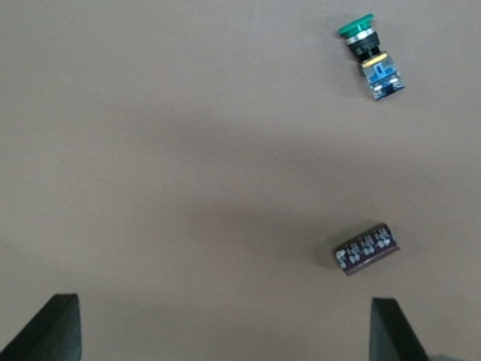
Question: In the wrist view, how should the gripper be shifted to sit in line with the green-capped button in cm? Number only. Count right and down as positive.
Answer: [+12, -9]

Question: Check the distance from my fingertips to the small dark cylinder. (Unit: cm) Number only.
Answer: 36

Question: Please estimate how far the green-capped button lies ahead of the gripper tips along its pointing axis. (Unit: cm) Number only.
Answer: 31

